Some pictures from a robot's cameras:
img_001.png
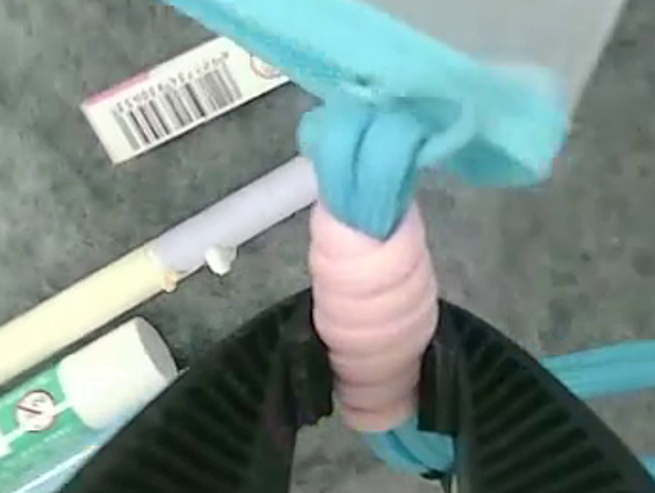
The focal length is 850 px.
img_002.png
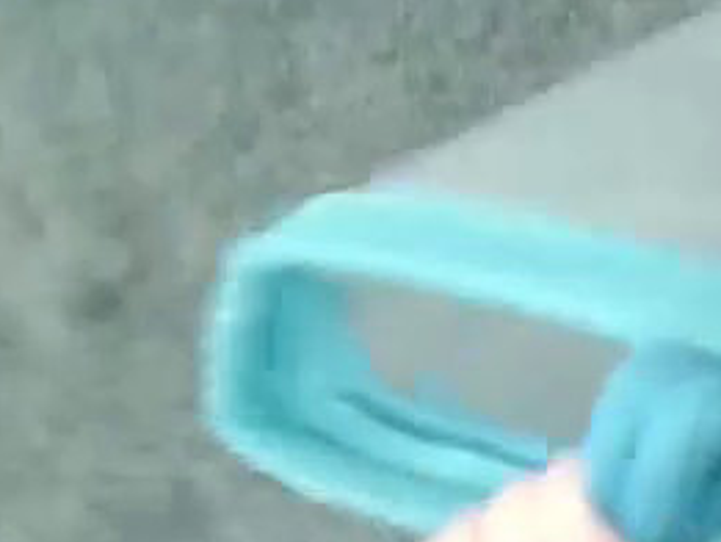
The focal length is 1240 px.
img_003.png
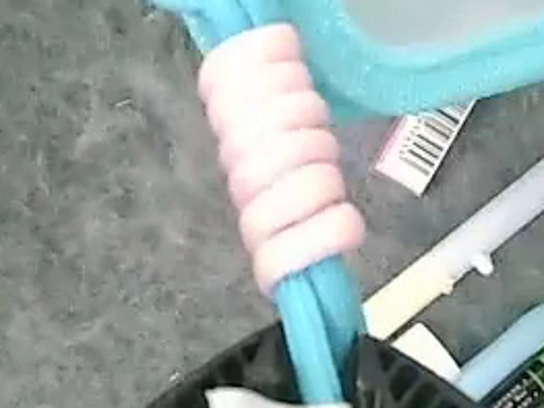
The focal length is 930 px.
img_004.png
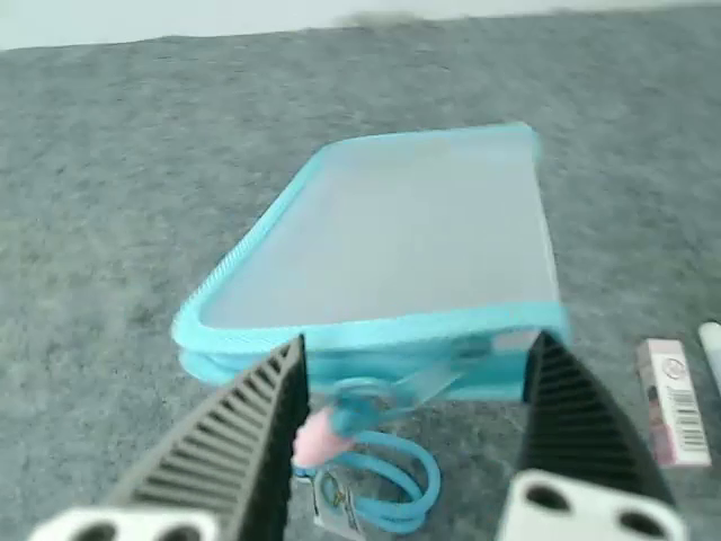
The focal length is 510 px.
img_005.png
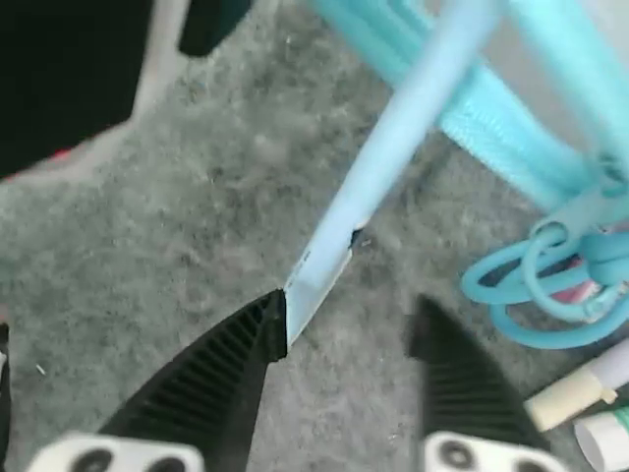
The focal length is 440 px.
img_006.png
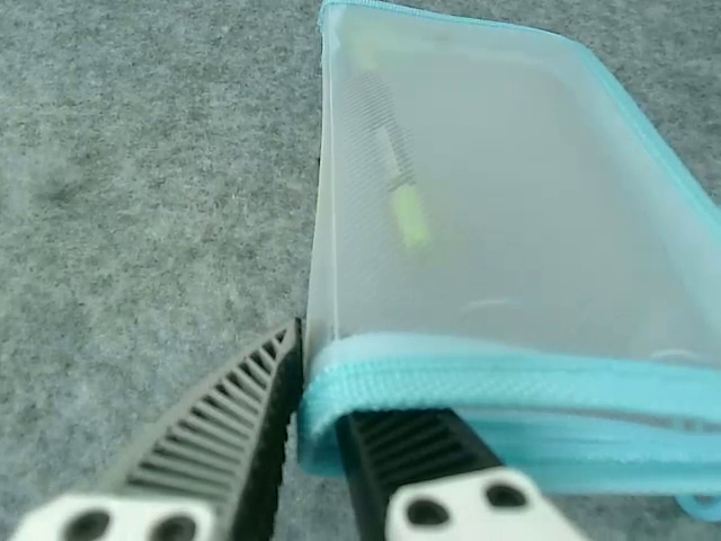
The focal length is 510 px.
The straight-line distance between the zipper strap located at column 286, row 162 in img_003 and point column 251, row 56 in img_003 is 1.6 centimetres.
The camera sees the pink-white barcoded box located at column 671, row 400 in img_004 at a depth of 23.3 centimetres.
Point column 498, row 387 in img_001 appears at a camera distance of 11.1 centimetres.
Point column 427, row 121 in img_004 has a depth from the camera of 30.4 centimetres.
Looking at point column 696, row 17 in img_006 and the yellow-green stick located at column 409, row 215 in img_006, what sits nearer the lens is the yellow-green stick located at column 409, row 215 in img_006.
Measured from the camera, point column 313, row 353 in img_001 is 12.2 centimetres away.
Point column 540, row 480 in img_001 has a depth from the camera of 9.5 centimetres.
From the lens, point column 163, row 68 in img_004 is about 33.2 centimetres away.
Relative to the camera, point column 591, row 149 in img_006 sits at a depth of 18.6 centimetres.
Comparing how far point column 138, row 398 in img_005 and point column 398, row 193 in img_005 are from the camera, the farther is point column 398, row 193 in img_005.
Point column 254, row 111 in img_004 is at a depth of 31.4 centimetres.
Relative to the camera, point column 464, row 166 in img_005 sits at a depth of 16.2 centimetres.
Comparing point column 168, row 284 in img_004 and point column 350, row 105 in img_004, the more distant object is point column 350, row 105 in img_004.
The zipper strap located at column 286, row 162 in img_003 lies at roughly 13.0 centimetres from the camera.
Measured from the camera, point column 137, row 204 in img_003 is 27.1 centimetres away.
